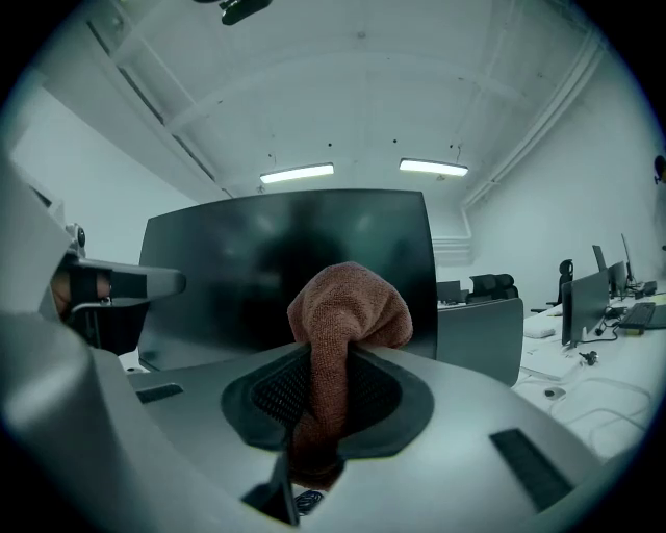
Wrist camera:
### What's the range from the camera to the monitor at column 260, row 272, in inches?
8.9 inches

### I'm trying to figure out if the spot at column 280, row 183 or the rust-red cloth at column 347, row 311 is closer to the camera. Which?
the rust-red cloth at column 347, row 311

### Tell me how far into the scene the spot at column 339, row 382 sits, measured from the camera. In inches, please.
3.3 inches

